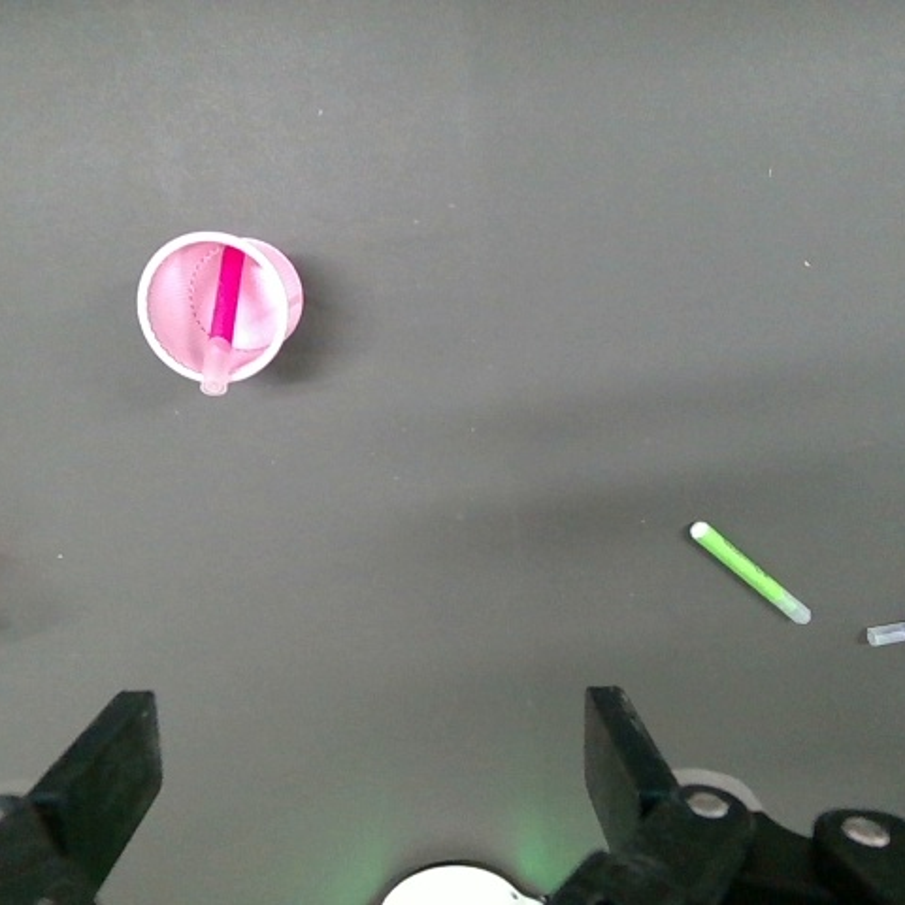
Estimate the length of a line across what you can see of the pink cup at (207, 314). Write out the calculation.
True size ≈ 9.4 cm
Opposite edges: (171, 366), (259, 241)
Apparent size = √((259 − 171)² + (366 − 241)²) = 153 px
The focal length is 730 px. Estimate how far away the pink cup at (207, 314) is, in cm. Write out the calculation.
Distance = focal length × true size ÷ apparent size = 730 × 9.4 ÷ 153 = 44.8 cm
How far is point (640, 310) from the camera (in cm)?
54.2
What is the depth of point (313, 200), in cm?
51.4
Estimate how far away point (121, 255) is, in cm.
52.0
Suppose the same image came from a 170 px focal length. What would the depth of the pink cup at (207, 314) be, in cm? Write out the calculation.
Distance = focal length × true size ÷ apparent size = 170 × 9.4 ÷ 153 = 10.4 cm
